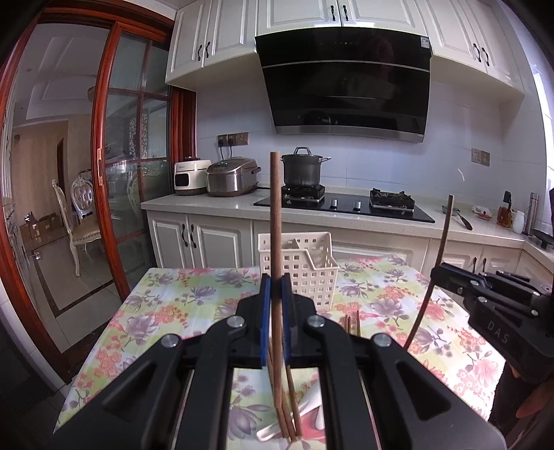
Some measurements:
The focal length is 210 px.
1. Is the surface at (302, 90) in front of the surface at (252, 144), as seen from the camera?
yep
2. Is the surface at (365, 144) in front of the upright chopstick located at (276, 222), as seen from the camera?
nope
3. Is the surface at (228, 247) in front of the surface at (430, 264), as seen from the camera?
nope
